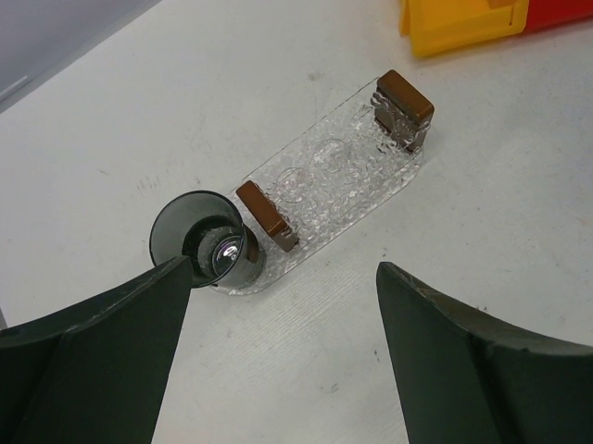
1. distance gripper fingertips→the small dark round cup at [200, 226]? Give it in millimeters. Tell me briefly.
My estimate: 219 millimeters.
